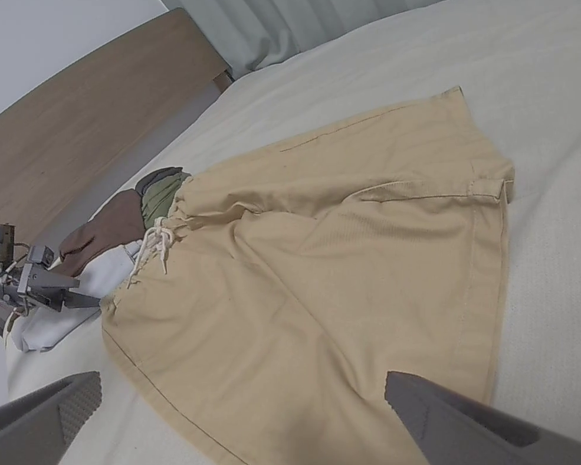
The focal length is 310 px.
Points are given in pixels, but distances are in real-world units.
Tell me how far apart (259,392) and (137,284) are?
0.274 m

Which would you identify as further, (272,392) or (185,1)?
(185,1)

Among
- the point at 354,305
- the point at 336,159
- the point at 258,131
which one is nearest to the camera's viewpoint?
the point at 354,305

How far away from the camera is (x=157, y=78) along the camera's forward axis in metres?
1.124

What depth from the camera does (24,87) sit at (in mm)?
775

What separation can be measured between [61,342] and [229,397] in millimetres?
387

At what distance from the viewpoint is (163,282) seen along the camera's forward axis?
371 millimetres

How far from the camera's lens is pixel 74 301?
401mm

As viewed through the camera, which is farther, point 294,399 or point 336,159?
point 336,159

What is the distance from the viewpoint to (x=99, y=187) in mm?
963

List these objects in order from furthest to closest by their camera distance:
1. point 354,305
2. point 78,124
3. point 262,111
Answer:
point 78,124
point 262,111
point 354,305

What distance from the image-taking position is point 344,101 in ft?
1.733

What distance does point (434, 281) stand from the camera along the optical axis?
0.655ft

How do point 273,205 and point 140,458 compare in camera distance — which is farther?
point 273,205

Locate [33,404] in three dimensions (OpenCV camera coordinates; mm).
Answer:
(-62, 44, 53)

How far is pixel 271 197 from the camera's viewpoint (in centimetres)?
30.4

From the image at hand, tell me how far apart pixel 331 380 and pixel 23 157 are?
3.651 ft

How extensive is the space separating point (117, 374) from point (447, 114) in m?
0.489

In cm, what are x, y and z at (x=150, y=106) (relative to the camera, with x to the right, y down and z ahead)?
(-56.1, -51.7, 110.3)

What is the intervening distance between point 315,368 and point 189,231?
11.51 inches

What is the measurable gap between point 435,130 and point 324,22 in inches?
41.57

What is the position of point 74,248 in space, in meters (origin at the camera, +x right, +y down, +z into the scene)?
(-0.460, 0.038, 0.556)

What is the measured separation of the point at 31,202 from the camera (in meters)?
0.774
